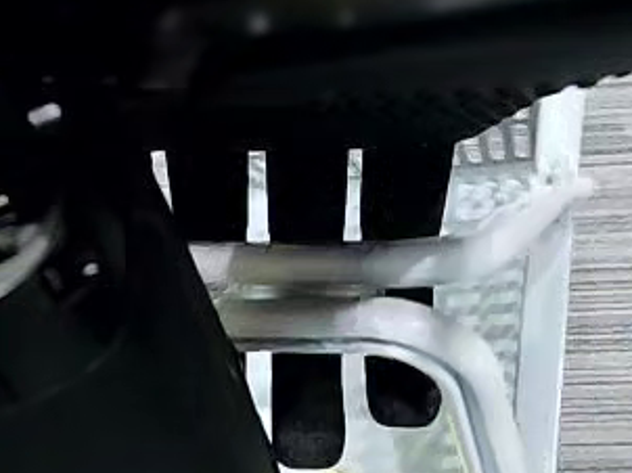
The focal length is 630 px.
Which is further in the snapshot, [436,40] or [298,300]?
[298,300]

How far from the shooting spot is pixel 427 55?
0.06 metres

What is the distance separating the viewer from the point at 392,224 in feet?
0.38

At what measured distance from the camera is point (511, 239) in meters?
0.11

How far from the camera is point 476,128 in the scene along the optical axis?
2.99 inches

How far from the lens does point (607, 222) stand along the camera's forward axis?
0.78 metres

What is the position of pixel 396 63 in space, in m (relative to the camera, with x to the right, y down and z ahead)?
(0.007, -0.014, 0.058)

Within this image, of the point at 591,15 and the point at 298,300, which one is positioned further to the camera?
the point at 298,300

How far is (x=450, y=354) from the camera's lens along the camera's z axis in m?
0.10

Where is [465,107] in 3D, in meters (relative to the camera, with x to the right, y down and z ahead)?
(0.015, -0.012, 0.068)

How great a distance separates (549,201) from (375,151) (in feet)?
0.20

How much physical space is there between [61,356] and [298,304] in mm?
46

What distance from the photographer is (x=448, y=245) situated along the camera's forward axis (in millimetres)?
105

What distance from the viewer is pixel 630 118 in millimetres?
873

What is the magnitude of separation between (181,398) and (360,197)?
0.187 ft

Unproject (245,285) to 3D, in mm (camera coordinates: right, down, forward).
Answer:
(-11, 8, 99)

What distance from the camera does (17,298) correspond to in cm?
5.5

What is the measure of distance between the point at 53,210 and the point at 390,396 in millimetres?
94

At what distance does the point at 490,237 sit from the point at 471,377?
23 mm

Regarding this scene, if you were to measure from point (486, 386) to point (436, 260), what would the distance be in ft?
0.08
